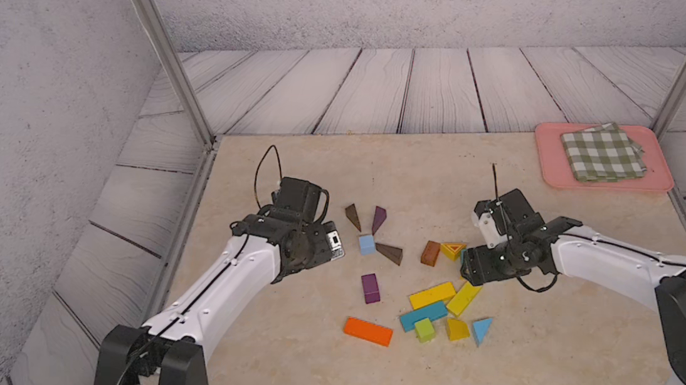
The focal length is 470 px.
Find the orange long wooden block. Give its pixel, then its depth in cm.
(354, 327), 91.3 cm
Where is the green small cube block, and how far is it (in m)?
(424, 328), 0.884 m
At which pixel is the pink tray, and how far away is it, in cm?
(552, 153), 119.8 cm
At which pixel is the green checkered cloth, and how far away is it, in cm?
(601, 152), 118.0 cm
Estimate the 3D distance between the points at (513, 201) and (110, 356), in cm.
55.5
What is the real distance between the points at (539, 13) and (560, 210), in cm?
44.5
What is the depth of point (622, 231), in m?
1.049
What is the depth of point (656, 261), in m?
0.540
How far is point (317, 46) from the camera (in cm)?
107.6
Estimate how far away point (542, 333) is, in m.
0.896
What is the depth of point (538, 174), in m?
1.147
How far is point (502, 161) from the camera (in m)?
1.185
